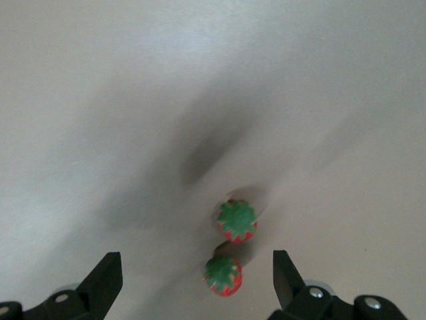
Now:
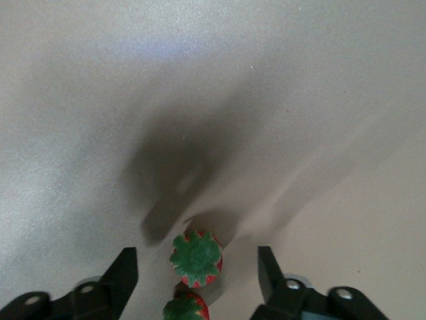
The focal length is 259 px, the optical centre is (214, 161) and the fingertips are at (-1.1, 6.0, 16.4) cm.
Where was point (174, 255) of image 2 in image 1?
[220, 215]
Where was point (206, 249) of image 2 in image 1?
[245, 212]
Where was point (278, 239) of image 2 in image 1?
[301, 213]
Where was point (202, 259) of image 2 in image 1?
[242, 219]
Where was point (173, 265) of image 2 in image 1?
[220, 222]
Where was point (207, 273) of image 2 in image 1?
[246, 230]
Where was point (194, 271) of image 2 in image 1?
[236, 228]
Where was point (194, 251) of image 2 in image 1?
[237, 212]
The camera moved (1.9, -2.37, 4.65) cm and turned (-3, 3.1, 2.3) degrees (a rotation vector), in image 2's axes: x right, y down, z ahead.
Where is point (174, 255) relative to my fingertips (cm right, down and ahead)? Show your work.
Same point in image 1: (220, 215)
Lens distortion: small
Corrected for the turn = (220, 215) rotated by (3, -3.1, -2.3) degrees = (208, 201)
Disparity in y = 201 - 255 = -54 px
Pixels from centre = 201 - 161 = 40 px
Depth = (focal length * move down - pixels from centre * move ahead) / disparity = (259 * (-2.37) - 40 * 4.65) / (-54) = (-613.83 - 186) / (-54) = -799.83 / (-54) = 14.8 cm
Right of the camera = (x - centre x) * depth / focal length = (174 - 214) * 14.8 / 259 = -2.3 cm
Down from the camera = (y - centre y) * depth / focal length = (255 - 161) * 14.8 / 259 = 5.4 cm
Offset = (right, down, depth) - fingertips = (-2.3, 5.4, 14.8) - (-1.1, 6.0, 16.4) = (-1.2, -0.6, -1.6) cm
Would closing now pinch that exact spot? yes
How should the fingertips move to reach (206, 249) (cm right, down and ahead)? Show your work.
Same point in image 1: (245, 212)
Lens distortion: small
Corrected for the turn = (245, 212) rotated by (3, -3.1, -2.3) degrees = (232, 197)
Disparity in y = 197 - 249 = -52 px
Pixels from centre = 197 - 161 = 36 px
Depth = (focal length * move down - pixels from centre * move ahead) / disparity = (259 * (-2.37) - 36 * 4.65) / (-52) = (-613.83 - 167.4) / (-52) = -781.23 / (-52) = 15.0 cm
Right of the camera = (x - centre x) * depth / focal length = (206 - 214) * 15.0 / 259 = -0.5 cm
Down from the camera = (y - centre y) * depth / focal length = (249 - 161) * 15.0 / 259 = 5.1 cm
Offset = (right, down, depth) - fingertips = (-0.5, 5.1, 15.0) - (-1.1, 6.0, 16.4) = (0.6, -0.9, -1.4) cm
Would closing now pinch that exact spot? yes
